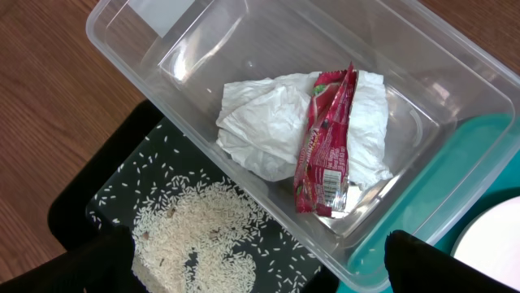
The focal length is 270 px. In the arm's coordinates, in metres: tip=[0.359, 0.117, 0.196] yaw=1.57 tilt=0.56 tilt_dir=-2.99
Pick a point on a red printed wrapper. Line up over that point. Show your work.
Red printed wrapper: at (320, 185)
Going straight down, the gripper lands at: (272, 206)
Error right in the image: about 0.040 m
Error up in the image: about 0.014 m
Image right, in the arm's axes = (cos(yaw), sin(yaw)) = (cos(1.57), sin(1.57)) = (0.001, 1.000)
Image up, in the arm's axes = (-sin(yaw), cos(yaw)) = (-1.000, 0.001)
Move = error right * image right + error up * image up = 0.040 * (0.001, 1.000) + 0.014 * (-1.000, 0.001) = (-0.014, 0.040) m
Target = tip + move = (0.359, 0.117) + (-0.014, 0.040) = (0.345, 0.157) m
Distance to move = sqrt((-0.014)^2 + 0.040^2) = 0.042 m
Lined up before the move (within 0.02 m)? 0.042 >= 0.02, so no
